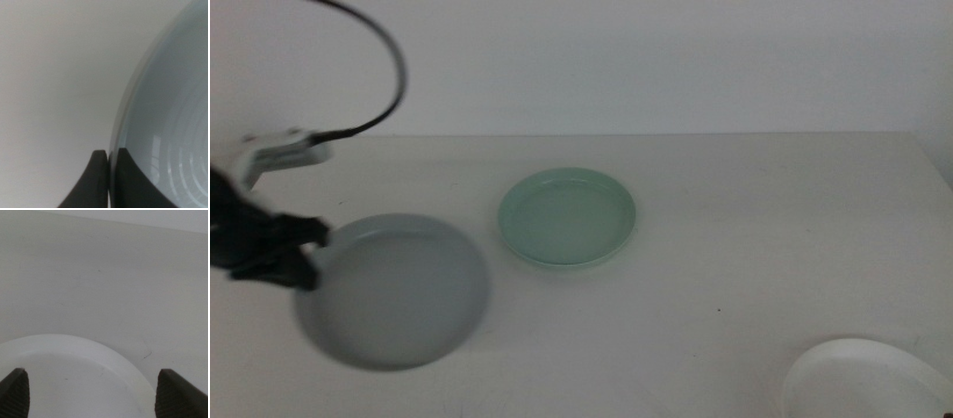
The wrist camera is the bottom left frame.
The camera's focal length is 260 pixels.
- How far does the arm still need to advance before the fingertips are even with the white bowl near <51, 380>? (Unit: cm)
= 11.1
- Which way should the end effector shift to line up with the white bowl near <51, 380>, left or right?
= left
